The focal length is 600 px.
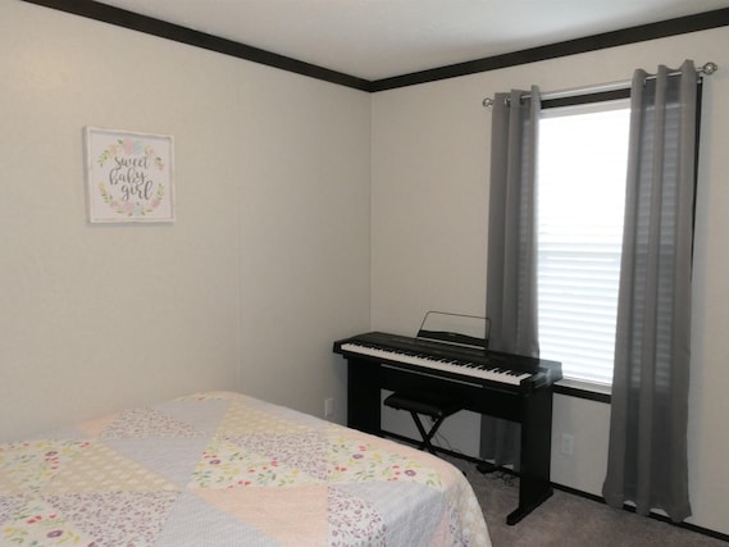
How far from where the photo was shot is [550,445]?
10.9 ft

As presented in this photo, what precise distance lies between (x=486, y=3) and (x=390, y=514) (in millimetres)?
2159

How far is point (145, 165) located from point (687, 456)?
295cm

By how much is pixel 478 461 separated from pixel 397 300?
1.14 meters

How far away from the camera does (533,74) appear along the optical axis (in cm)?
333

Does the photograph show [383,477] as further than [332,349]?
No

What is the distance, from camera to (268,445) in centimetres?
237

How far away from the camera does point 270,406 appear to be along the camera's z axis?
2851 millimetres

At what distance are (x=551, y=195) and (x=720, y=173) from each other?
836 mm

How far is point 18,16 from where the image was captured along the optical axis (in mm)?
2391

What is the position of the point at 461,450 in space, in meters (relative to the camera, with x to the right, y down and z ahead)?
(0.62, 1.12, 3.80)

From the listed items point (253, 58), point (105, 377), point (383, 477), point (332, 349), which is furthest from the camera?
point (332, 349)

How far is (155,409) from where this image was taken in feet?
9.23

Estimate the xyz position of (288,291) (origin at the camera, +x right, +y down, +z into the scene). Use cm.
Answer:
(-45, 11, 357)

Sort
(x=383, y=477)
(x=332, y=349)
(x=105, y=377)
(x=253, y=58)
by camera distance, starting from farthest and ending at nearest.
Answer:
(x=332, y=349) → (x=253, y=58) → (x=105, y=377) → (x=383, y=477)

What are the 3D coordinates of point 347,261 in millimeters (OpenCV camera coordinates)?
(-111, -77, 3962)

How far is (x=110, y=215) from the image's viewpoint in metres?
2.71

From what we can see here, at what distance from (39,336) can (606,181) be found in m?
2.84

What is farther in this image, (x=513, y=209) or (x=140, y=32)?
(x=513, y=209)

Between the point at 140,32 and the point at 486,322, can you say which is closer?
the point at 140,32

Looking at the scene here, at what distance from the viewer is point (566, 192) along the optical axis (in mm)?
3302

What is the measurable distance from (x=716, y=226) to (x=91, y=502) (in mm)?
2840

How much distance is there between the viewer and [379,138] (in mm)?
4036
